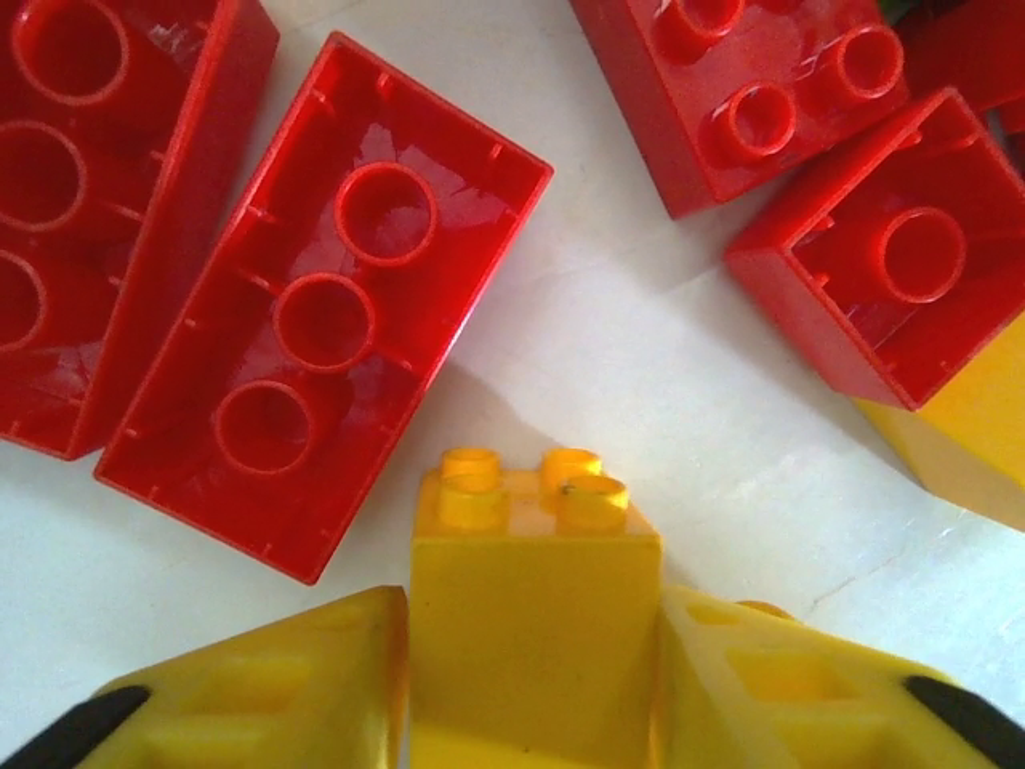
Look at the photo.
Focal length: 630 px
- If each object's y is its pixel distance from the top edge of the image, which is nearer zero, the red lego near (386, 204) or the yellow lego near (538, 561)?
= the red lego
- Once the picture is rotated 180 degrees, which would have the larger top-origin y pixel value, the red lego near (386, 204) or the yellow lego near (538, 561)?
= the red lego
